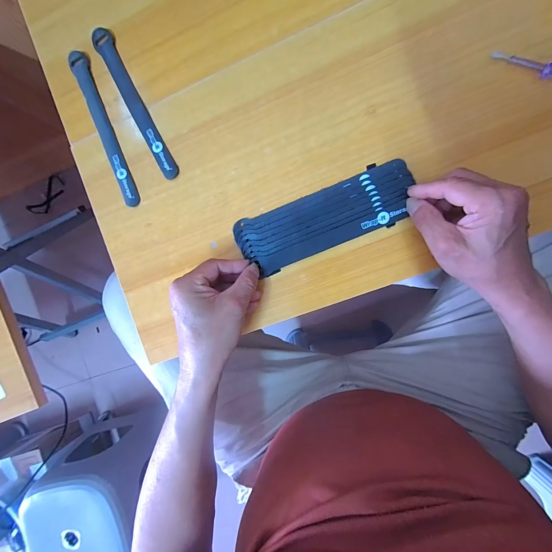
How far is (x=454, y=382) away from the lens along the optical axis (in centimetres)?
36.2

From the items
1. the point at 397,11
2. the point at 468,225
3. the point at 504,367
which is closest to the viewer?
the point at 468,225

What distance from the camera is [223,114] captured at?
1.014 feet

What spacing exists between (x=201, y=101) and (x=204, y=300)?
23.8cm

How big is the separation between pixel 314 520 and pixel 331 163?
0.35 m

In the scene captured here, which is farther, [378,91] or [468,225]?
[378,91]

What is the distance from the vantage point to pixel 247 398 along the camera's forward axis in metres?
0.38

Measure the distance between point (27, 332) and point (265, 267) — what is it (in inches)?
40.79

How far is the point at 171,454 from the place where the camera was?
0.836ft

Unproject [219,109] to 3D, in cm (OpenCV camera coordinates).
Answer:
(-6.6, -19.5, 31.0)

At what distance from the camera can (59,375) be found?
0.88 meters

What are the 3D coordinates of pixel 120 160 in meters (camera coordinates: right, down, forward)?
(-0.194, -0.144, 0.330)

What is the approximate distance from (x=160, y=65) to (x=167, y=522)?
494mm

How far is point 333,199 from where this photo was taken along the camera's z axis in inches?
11.61

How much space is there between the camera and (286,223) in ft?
0.99

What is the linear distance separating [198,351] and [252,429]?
0.20 m

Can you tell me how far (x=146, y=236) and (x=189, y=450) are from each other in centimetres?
24.4

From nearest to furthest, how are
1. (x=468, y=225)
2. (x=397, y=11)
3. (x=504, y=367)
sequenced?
(x=468, y=225)
(x=397, y=11)
(x=504, y=367)

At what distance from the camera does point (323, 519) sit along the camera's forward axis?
0.23 meters

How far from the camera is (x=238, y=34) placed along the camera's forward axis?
30.6 cm

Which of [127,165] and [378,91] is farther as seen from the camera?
[127,165]

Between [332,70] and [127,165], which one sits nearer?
[332,70]

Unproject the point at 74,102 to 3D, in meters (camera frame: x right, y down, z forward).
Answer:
(-0.253, -0.217, 0.331)
